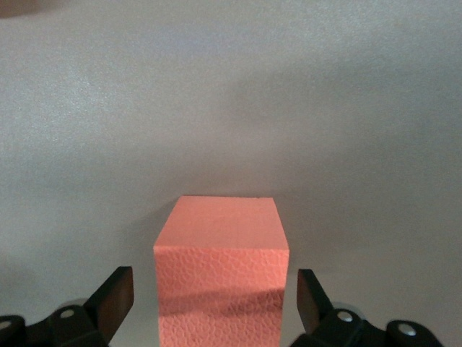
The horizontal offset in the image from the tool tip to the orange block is 0.5 centimetres to the right.
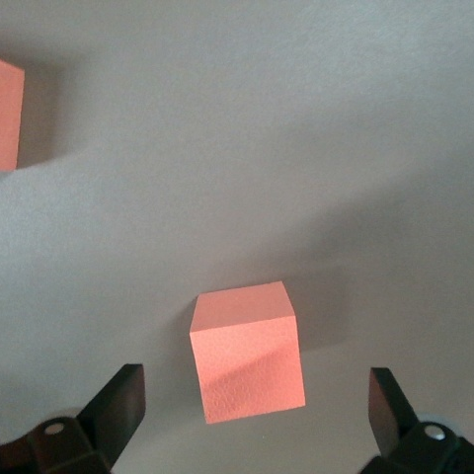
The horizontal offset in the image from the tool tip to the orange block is 0.8 centimetres to the left.
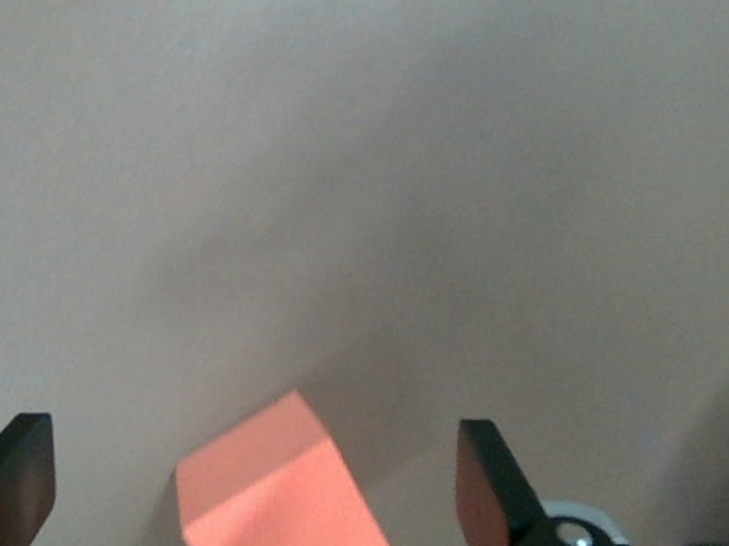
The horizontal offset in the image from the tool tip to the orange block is 0.5 centimetres to the right.
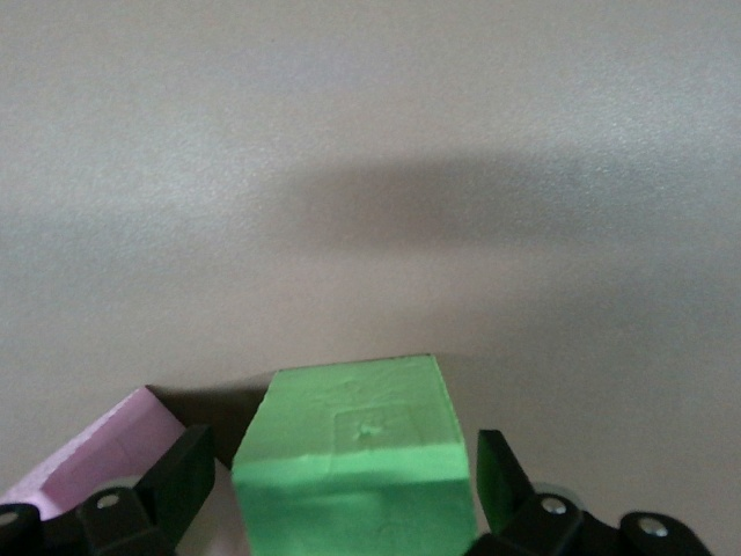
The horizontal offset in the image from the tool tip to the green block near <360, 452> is 0.7 centimetres to the right.
